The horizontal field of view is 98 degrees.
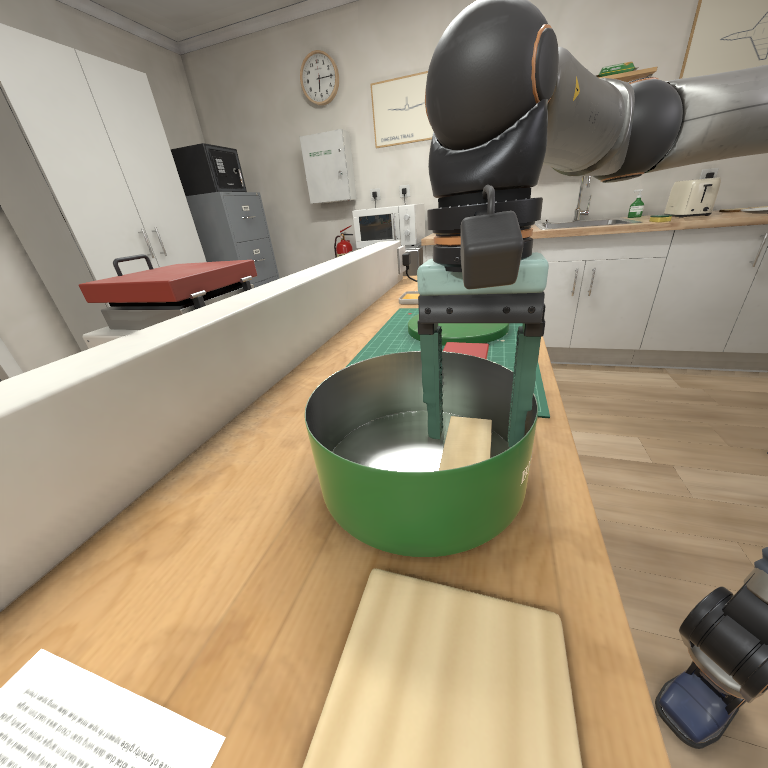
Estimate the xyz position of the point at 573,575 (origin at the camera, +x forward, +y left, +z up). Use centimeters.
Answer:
(22.5, -12.9, -13.0)

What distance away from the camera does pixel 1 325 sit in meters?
1.794

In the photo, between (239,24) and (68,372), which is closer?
(68,372)

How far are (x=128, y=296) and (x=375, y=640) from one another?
65.5 centimetres

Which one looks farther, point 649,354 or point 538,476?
point 649,354

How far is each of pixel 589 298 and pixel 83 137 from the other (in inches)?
117.32

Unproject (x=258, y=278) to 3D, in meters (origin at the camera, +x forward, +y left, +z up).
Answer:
(2.779, 1.057, 0.889)

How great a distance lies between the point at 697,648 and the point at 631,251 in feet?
6.603

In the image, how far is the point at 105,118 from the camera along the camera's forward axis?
1.790 meters

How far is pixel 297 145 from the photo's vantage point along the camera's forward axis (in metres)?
2.721

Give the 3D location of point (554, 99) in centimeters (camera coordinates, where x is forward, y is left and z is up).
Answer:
(18.3, -9.5, 15.8)

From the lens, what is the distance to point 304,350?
59.5 cm

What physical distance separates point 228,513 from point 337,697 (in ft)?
0.591

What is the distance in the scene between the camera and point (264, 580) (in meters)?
0.241

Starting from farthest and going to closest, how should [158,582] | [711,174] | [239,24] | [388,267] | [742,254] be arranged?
[239,24]
[711,174]
[742,254]
[388,267]
[158,582]

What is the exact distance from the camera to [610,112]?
0.259m

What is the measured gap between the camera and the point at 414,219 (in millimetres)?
2287

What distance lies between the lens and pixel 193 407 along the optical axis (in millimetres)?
378

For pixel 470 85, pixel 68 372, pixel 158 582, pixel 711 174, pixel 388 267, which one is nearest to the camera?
pixel 470 85

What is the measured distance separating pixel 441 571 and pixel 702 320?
2.613 metres

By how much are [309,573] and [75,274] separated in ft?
7.890

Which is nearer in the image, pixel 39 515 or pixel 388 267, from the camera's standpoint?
pixel 39 515

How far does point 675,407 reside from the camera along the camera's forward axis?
1.828 m
